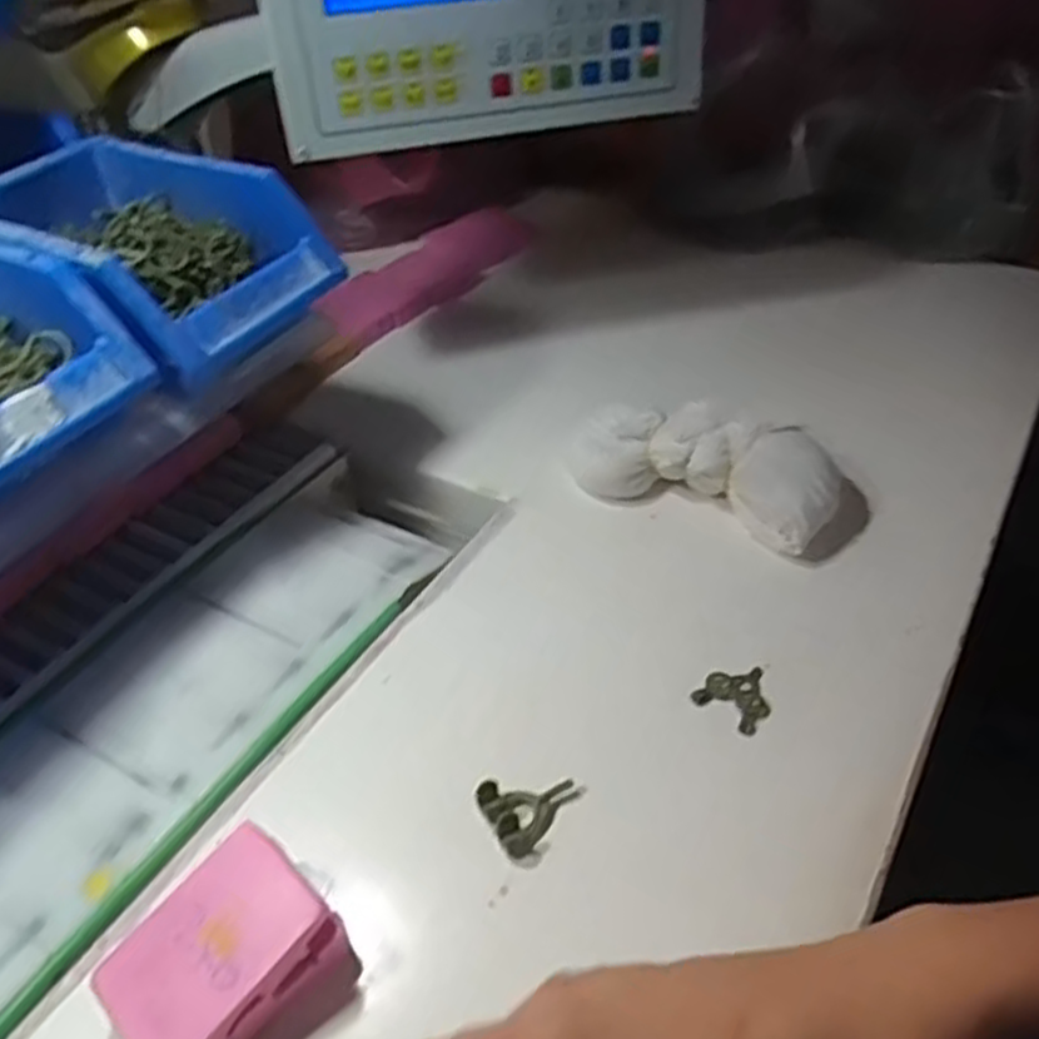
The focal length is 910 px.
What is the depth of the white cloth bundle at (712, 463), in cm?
53.3
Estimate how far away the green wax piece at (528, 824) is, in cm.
39.6
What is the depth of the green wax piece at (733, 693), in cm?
43.6
